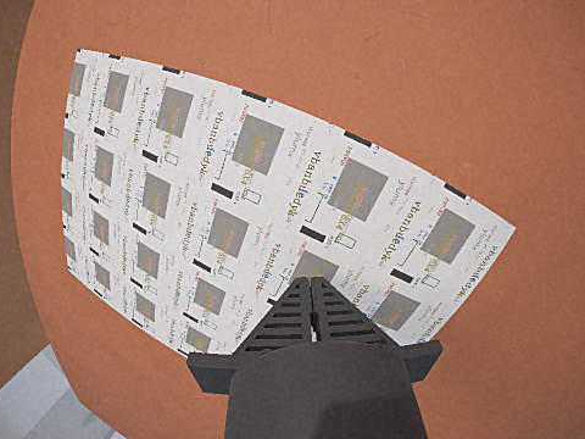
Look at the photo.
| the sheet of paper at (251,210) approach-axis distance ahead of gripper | 2.2 cm |
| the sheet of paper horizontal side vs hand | left |
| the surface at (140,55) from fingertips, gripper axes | left 9.4 cm; up 11.9 cm; forward 5.1 cm |
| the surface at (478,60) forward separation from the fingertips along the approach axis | 0.7 cm |
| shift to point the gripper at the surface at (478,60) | right 7.4 cm; up 11.4 cm |
